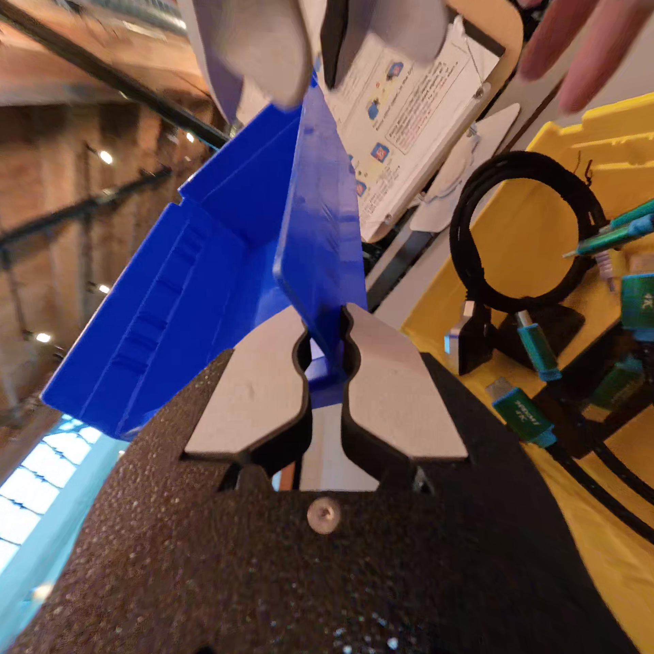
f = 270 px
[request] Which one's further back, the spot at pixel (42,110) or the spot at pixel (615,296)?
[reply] Comparing how far the spot at pixel (42,110) and the spot at pixel (615,296) are from the camera, the farther is the spot at pixel (42,110).
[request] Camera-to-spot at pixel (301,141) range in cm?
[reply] The photo places the spot at pixel (301,141) at a depth of 15 centimeters.
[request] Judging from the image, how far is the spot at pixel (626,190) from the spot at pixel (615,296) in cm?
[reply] The vector from the spot at pixel (626,190) to the spot at pixel (615,296) has a length of 8 centimeters.
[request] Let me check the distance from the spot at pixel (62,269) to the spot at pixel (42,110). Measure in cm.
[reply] Straight-line distance, the spot at pixel (62,269) to the spot at pixel (42,110): 184 centimeters.
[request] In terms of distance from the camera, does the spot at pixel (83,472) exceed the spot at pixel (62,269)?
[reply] Yes
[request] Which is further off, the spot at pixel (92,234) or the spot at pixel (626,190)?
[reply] Of the two, the spot at pixel (92,234) and the spot at pixel (626,190), the farther is the spot at pixel (92,234).
